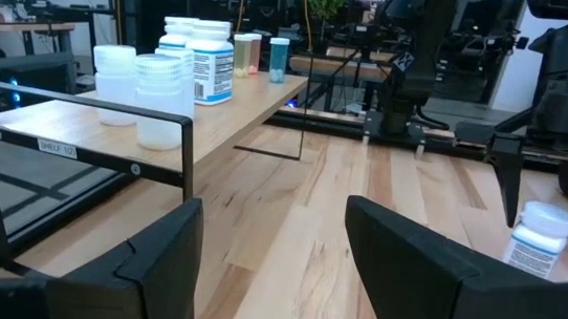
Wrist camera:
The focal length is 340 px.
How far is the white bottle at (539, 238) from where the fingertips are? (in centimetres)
35.0cm
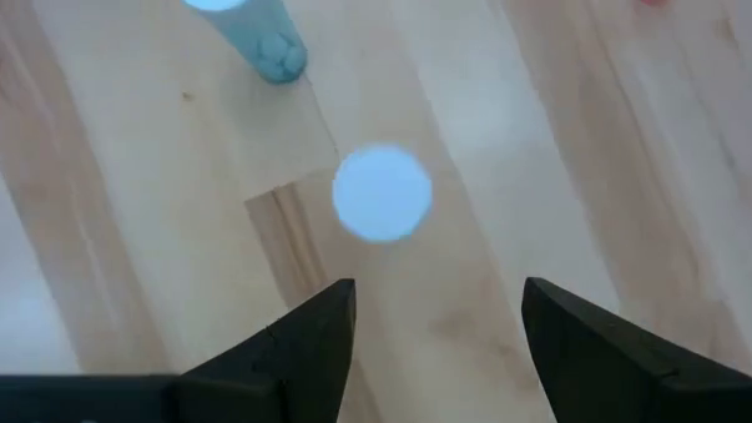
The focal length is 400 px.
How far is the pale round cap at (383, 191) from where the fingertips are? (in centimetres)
3.3cm
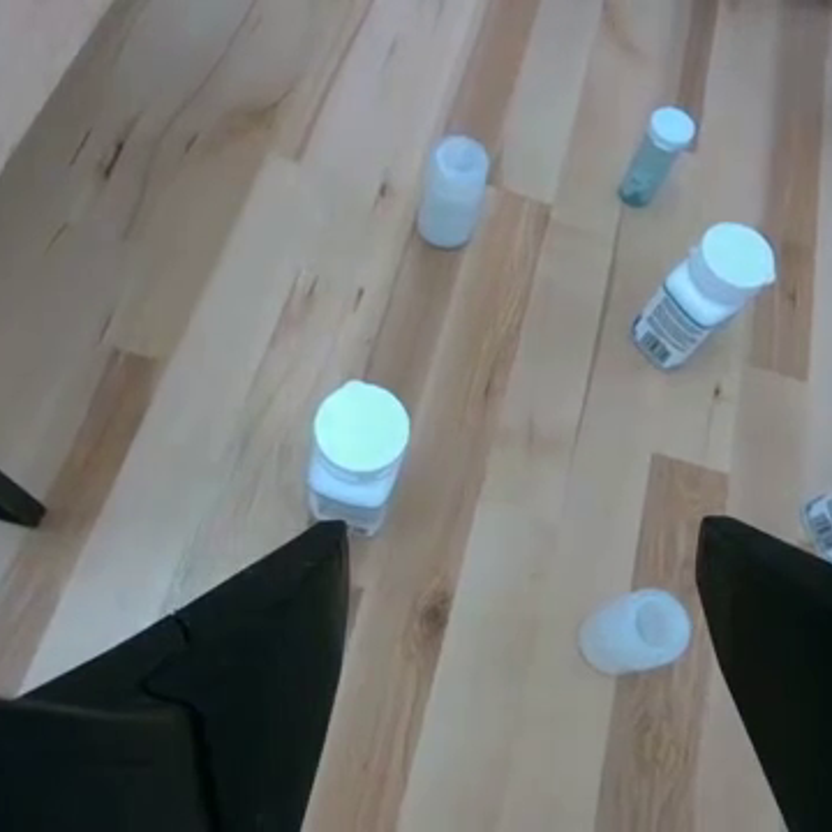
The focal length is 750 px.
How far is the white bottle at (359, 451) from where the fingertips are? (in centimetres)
19.7cm
